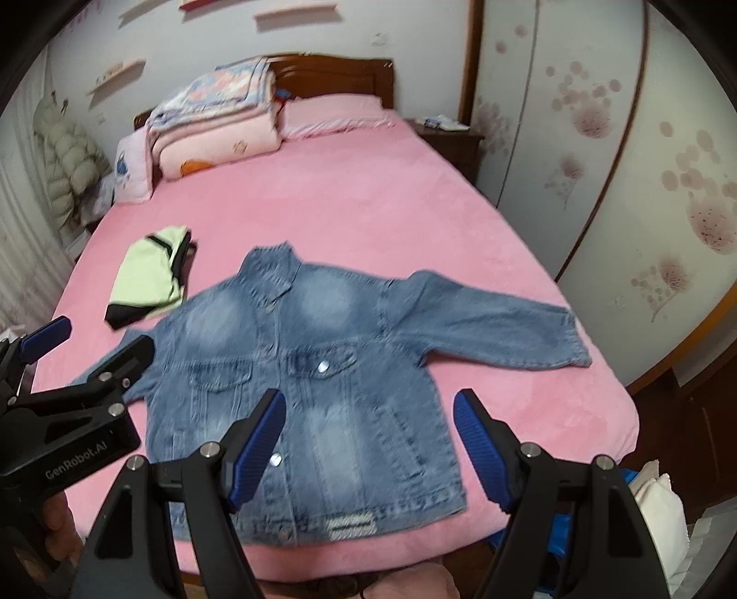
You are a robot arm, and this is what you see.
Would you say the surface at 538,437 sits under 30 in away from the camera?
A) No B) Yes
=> B)
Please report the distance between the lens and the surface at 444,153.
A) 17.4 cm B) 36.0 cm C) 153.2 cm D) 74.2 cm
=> C)
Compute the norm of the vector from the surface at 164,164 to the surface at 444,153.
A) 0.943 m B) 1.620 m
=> B)
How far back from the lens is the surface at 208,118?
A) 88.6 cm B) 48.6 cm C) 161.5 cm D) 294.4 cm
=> A)
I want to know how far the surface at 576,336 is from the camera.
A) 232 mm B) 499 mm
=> B)
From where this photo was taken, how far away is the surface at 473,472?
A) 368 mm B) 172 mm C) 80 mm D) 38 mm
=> A)
